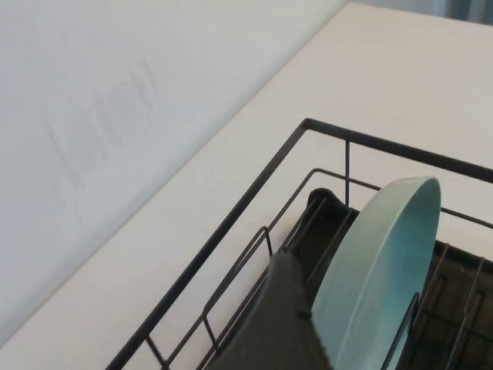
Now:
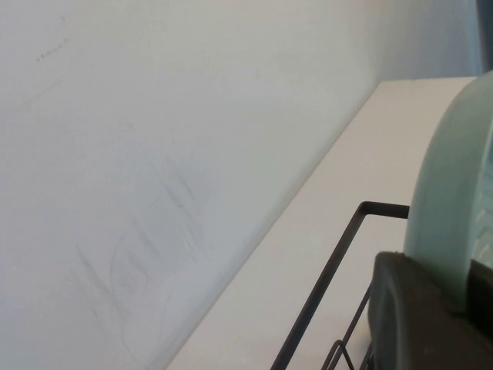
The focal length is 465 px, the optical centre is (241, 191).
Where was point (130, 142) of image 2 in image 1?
[110, 35]
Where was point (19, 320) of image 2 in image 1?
out of view
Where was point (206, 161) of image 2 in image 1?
[178, 64]
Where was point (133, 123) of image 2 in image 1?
[115, 16]
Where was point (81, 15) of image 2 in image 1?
out of view
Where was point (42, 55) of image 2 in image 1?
out of view
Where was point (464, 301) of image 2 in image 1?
on the gripper
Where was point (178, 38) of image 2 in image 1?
out of view
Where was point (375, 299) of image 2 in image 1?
on the gripper
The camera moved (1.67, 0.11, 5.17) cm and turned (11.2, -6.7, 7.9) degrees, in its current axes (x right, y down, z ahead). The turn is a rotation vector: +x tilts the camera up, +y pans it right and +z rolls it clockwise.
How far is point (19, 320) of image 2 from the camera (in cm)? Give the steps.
Same point in image 1: out of view, so can't triangulate
Depth ≈ 35.1 cm
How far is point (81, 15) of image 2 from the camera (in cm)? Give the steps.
Same point in image 1: out of view, so can't triangulate
Depth ≈ 35.9 cm
